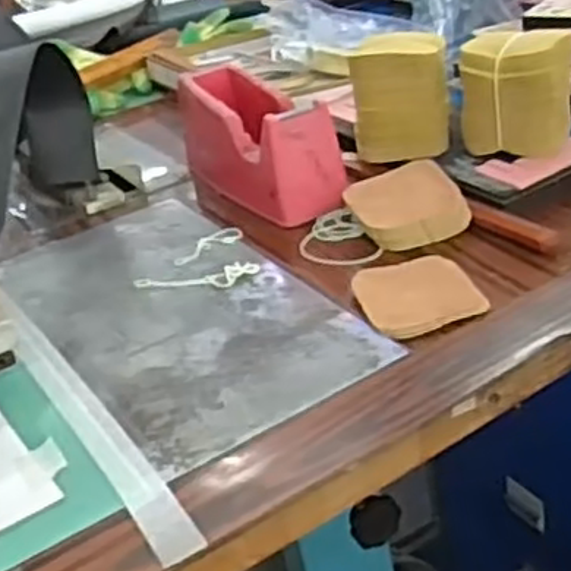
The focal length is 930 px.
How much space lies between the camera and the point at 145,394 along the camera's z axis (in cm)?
59.9

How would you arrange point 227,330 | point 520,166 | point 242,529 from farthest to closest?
point 520,166 > point 227,330 > point 242,529

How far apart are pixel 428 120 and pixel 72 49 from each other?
53.6 centimetres

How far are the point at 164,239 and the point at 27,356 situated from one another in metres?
0.176

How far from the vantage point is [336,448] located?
52.7 centimetres

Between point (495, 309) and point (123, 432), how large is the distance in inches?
9.94

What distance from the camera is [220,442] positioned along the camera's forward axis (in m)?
0.550

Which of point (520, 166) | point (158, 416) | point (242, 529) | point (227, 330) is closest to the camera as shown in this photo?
point (242, 529)

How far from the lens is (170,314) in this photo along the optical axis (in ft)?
2.231

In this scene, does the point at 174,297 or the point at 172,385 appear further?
the point at 174,297

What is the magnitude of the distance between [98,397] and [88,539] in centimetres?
12.0

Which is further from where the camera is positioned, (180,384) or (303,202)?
(303,202)

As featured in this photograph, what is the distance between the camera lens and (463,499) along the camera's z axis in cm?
111.2

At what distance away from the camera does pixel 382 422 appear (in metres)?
0.540

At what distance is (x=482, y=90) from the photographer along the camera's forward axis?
737mm

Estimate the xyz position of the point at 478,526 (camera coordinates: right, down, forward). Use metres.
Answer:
(0.227, 0.282, 1.093)

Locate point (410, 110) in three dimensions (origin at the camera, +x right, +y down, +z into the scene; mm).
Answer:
(109, -152, 788)

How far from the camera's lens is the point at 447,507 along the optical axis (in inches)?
45.28

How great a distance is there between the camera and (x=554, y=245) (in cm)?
66.8

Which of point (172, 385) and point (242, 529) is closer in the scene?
point (242, 529)

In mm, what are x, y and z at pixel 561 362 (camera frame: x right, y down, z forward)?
(179, 50, 594)

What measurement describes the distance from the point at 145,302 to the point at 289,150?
6.59 inches

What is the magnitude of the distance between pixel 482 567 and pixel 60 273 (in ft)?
2.092
